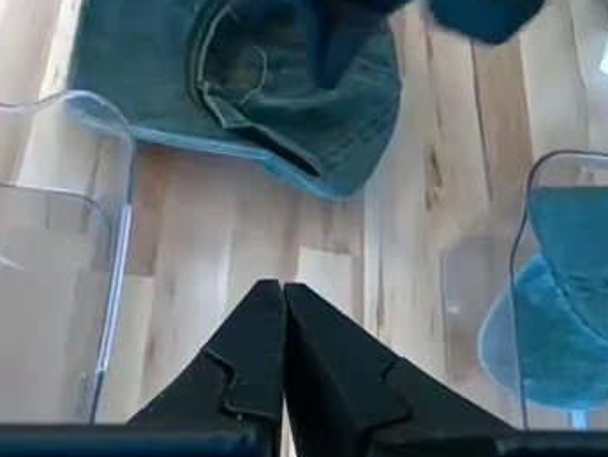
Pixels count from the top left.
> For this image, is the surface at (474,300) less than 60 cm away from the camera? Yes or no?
Yes.
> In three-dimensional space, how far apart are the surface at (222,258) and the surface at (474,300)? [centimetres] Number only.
17.2
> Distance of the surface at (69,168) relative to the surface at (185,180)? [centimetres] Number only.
7.5
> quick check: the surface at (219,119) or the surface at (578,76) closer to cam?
surface at (219,119)
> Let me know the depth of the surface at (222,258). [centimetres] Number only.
36.0
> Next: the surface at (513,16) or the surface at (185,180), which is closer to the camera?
surface at (513,16)
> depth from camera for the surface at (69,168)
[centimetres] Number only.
35.1
